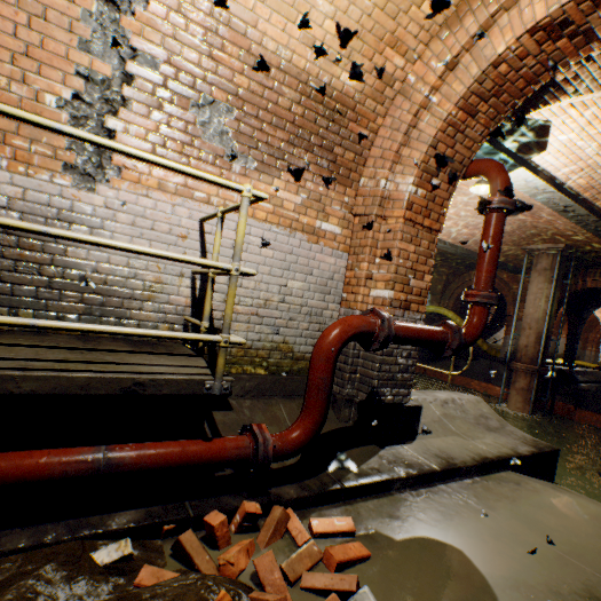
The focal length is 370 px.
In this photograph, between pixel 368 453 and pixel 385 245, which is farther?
pixel 385 245

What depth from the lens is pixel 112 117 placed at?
10.4ft

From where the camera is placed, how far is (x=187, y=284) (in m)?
3.61

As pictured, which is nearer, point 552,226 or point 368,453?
point 368,453

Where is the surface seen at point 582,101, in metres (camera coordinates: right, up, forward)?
(3.83, 2.69, 5.06)

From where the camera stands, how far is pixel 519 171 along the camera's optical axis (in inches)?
257

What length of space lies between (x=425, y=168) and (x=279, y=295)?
2105 mm

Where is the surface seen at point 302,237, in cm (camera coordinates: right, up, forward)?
(3, 71, 424)

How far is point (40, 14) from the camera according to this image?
9.23 feet

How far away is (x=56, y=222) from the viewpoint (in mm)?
3039

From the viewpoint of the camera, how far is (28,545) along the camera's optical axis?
6.01ft

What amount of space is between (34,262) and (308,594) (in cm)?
306

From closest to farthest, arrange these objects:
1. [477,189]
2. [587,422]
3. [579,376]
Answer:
[477,189]
[587,422]
[579,376]

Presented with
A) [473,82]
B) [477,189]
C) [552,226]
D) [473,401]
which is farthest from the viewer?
[552,226]

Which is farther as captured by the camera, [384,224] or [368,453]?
[384,224]

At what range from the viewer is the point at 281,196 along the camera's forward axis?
403 centimetres

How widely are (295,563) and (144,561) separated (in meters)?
0.84

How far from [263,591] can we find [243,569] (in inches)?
9.0

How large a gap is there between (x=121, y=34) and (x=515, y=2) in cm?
329

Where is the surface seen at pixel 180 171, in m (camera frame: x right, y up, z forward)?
(-0.68, 0.73, 2.15)

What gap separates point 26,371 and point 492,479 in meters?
4.33

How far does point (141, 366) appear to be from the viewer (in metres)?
2.37

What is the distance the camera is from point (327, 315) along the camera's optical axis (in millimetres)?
4525
